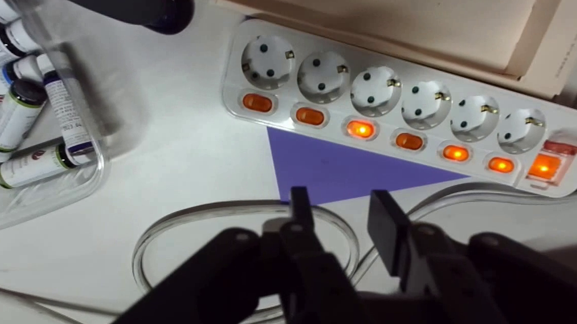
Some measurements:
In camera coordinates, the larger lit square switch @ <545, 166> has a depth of 31.5 cm.
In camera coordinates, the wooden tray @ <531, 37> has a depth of 29.7 cm.
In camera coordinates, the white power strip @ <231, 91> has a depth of 27.8 cm.
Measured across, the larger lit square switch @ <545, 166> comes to 2.2 cm.
